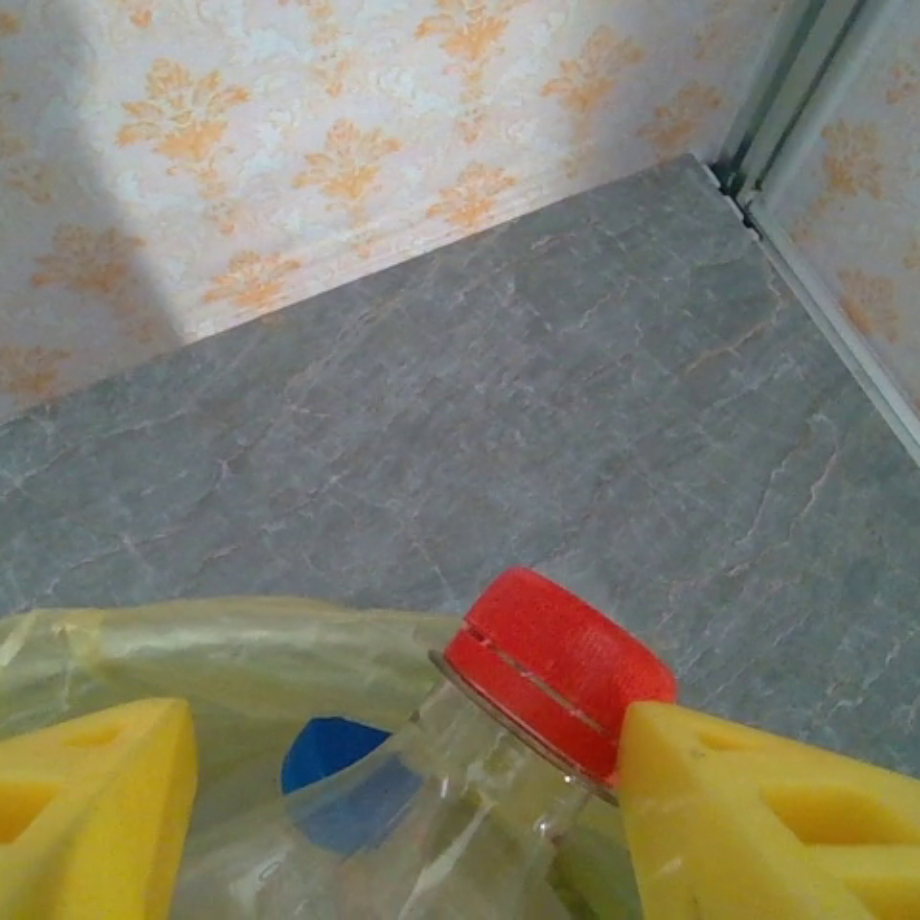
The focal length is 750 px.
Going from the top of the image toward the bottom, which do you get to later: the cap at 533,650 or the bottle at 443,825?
the bottle
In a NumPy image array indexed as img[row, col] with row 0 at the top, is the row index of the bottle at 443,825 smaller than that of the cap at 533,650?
no
